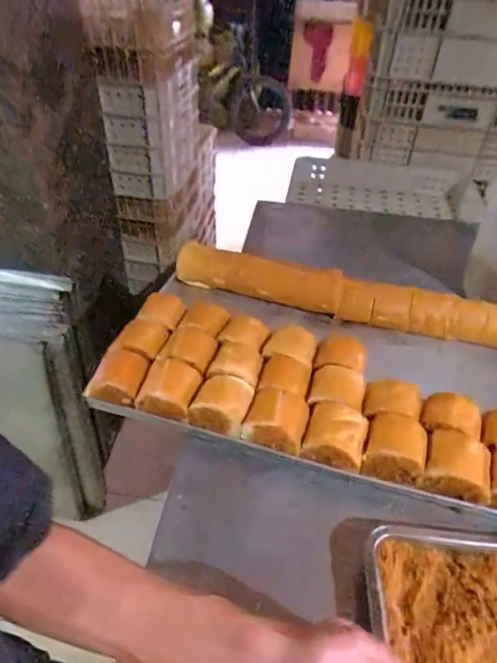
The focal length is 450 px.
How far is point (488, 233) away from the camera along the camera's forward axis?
1041 mm

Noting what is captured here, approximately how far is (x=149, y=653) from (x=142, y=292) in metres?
1.454

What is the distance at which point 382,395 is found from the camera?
69.9cm

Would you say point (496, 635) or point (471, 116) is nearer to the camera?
point (496, 635)

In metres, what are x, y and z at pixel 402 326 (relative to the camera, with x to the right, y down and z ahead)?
(0.308, -0.010, 0.895)

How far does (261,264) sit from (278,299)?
3.28 inches

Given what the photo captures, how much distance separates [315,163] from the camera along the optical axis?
166.1 cm

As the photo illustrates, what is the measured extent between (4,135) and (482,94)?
1.447 metres

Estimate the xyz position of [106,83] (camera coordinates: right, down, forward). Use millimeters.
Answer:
(-420, -732, 1324)

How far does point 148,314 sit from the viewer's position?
83.5 centimetres

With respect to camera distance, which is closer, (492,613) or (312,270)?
(492,613)

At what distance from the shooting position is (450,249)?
1.188 m

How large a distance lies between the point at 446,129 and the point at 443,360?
113.1 centimetres

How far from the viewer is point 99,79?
131.5 centimetres

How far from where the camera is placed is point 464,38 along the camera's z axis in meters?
1.532

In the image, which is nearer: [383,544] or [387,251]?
[383,544]

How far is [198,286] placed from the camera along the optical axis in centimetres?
98.9

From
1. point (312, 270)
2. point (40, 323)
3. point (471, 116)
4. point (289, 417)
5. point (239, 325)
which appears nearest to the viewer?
point (289, 417)

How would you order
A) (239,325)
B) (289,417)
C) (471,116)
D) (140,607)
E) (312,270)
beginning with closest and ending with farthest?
(140,607), (289,417), (239,325), (312,270), (471,116)

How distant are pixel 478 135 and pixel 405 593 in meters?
1.641

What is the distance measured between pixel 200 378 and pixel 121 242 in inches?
42.56

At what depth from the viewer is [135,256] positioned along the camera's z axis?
1.664m

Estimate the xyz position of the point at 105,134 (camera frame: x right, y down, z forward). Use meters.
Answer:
(-0.447, -0.615, 1.396)
